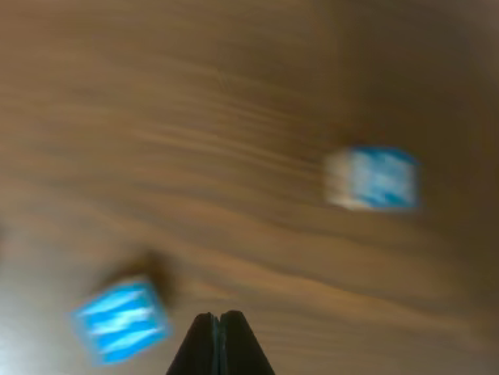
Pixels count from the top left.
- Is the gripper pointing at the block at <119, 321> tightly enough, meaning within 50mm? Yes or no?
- No.
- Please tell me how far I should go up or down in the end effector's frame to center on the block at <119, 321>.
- Down by 72mm.
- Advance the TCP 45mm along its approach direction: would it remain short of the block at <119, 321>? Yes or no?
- Yes.
